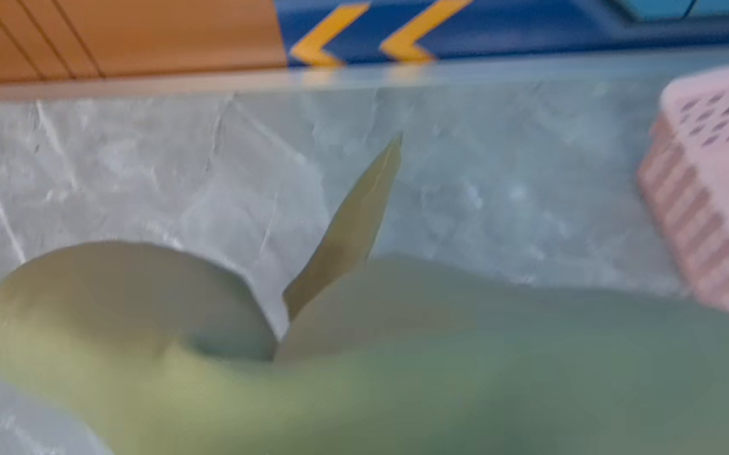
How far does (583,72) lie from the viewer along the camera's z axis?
506mm

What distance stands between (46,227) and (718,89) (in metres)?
0.512

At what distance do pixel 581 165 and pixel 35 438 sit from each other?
0.457 m

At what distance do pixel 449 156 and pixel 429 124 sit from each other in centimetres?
3.3

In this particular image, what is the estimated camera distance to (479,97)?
50.3 centimetres

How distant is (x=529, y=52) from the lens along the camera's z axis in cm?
54.0

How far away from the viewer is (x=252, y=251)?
45.6cm

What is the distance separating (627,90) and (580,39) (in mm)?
64

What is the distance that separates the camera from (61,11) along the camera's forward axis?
48.2cm

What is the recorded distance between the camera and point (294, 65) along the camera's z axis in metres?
0.555

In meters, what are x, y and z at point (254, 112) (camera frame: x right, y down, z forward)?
(-0.103, -0.100, 0.510)

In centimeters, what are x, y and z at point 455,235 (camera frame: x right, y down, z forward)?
(6.3, 0.4, 45.5)

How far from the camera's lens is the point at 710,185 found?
1.226ft

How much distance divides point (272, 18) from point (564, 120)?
0.839 ft

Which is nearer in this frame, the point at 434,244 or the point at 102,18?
the point at 434,244

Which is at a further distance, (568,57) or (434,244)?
(568,57)

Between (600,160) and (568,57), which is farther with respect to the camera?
(568,57)

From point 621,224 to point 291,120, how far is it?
0.262m

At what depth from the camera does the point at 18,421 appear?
408 mm

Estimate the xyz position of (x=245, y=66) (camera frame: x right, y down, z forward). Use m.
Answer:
(-0.121, -0.152, 0.553)

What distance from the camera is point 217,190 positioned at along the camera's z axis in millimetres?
480
